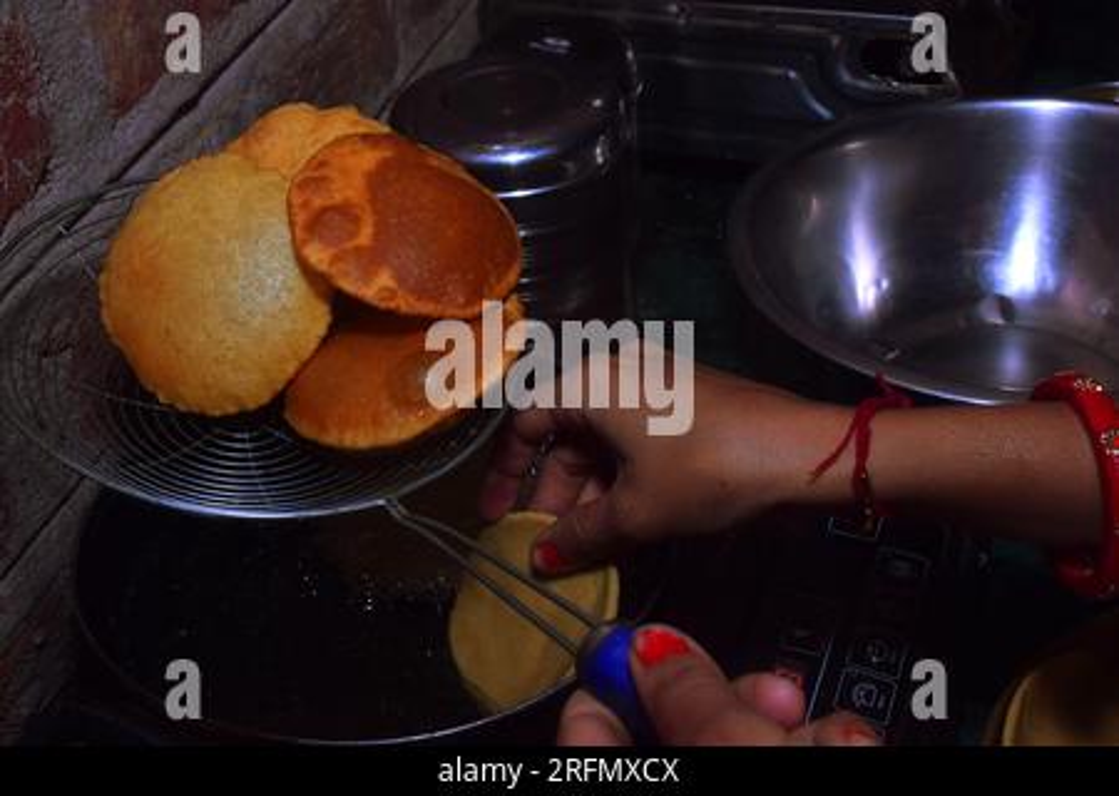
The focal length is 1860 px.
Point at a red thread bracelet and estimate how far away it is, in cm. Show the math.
Pixel: (864, 446)
Opposite edges: (866, 526), (881, 374)
Span in the image = √((881 - 866)² + (526 - 374)²) = 153 px
Actual span ≈ 6.6 cm
Depth = focal length × actual span / span in the image = 1860 × 6.6 / 153 = 80.2 cm
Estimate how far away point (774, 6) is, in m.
1.18
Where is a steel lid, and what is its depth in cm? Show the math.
Pixel: (518, 120)
Opposite edges: (394, 108), (625, 133)
Span in the image = √((625 - 394)² + (133 - 108)²) = 232 px
Actual span ≈ 13.0 cm
Depth = focal length × actual span / span in the image = 1860 × 13.0 / 232 = 104.2 cm
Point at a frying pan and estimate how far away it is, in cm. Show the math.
Pixel: (299, 623)
Opposite edges: (75, 588), (637, 618)
Span in the image = √((637 - 75)² + (618 - 588)²) = 563 px
Actual span ≈ 26.0 cm
Depth = focal length × actual span / span in the image = 1860 × 26.0 / 563 = 85.9 cm
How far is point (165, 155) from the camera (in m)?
0.93
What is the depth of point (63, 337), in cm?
84.1
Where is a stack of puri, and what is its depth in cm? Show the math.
Pixel: (309, 274)
Opposite edges: (105, 299), (518, 254)
Span in the image = √((518 - 105)² + (299 - 254)²) = 415 px
Actual span ≈ 17.6 cm
Depth = focal length × actual span / span in the image = 1860 × 17.6 / 415 = 78.9 cm
